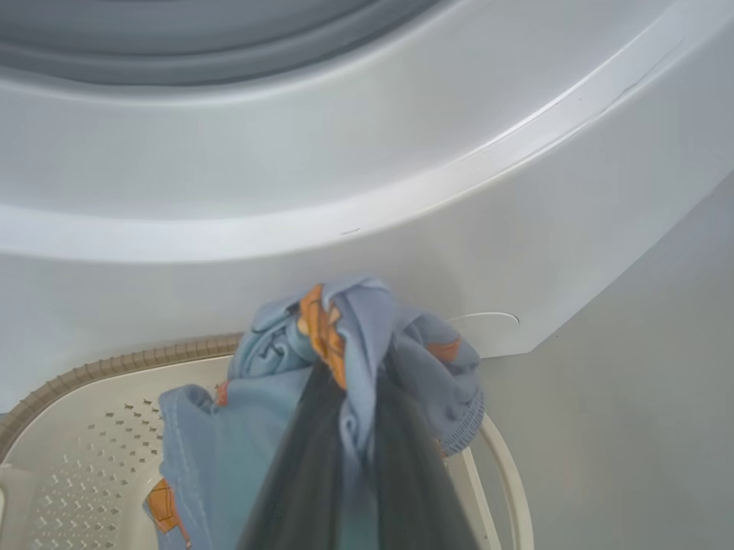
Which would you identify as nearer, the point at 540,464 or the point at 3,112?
the point at 3,112

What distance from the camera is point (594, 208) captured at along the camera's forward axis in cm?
19.9

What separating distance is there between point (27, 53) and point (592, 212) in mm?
253

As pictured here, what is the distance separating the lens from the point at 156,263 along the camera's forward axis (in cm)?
18.9

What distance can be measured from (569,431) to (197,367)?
1.067ft

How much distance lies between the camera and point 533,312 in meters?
0.305

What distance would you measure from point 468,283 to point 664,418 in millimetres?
280

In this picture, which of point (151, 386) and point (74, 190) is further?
point (151, 386)

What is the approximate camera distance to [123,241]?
177mm

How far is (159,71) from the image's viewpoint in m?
0.130

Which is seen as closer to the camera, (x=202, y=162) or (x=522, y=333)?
(x=202, y=162)

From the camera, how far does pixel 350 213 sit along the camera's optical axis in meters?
0.187

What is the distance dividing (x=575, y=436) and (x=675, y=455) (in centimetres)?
9.5

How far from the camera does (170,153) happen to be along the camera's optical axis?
15.6 centimetres

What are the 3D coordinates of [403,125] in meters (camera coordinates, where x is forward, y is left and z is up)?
(0.159, -0.015, 0.063)

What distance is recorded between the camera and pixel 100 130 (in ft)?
0.471

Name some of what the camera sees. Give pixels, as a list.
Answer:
- clothes [337,337]

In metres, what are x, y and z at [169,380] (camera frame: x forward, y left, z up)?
(0.260, 0.135, -0.073)
